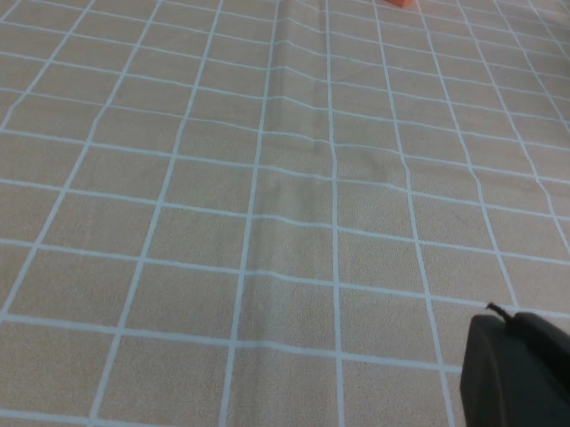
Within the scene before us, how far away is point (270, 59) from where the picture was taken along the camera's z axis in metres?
0.42

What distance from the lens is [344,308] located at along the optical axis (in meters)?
0.26

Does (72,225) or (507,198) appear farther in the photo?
(507,198)

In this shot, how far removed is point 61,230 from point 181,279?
65 mm

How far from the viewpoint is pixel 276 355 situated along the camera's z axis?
237 mm

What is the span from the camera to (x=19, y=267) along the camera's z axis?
246 mm

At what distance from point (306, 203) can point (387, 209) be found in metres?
0.05

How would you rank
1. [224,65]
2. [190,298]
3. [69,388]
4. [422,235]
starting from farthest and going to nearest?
[224,65] → [422,235] → [190,298] → [69,388]

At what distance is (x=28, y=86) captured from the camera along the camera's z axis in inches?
13.54

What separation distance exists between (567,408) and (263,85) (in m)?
0.34

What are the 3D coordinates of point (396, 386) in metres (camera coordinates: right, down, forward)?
(0.049, 0.077, 0.236)

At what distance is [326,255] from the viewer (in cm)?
28.5

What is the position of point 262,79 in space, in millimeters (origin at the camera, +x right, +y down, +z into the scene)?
(-16, -100, 401)

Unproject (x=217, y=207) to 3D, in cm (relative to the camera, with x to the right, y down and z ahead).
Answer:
(-3.7, -0.3, 29.7)

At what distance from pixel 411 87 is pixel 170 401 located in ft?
1.04

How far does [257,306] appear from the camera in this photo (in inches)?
9.99

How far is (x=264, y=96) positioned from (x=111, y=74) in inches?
4.11

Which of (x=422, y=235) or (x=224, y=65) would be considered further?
(x=224, y=65)

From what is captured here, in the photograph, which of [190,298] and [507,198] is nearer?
[190,298]

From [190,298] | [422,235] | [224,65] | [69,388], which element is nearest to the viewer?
[69,388]

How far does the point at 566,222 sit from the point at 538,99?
0.15 meters

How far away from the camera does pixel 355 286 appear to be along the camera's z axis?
0.900ft

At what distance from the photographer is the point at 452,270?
296 millimetres
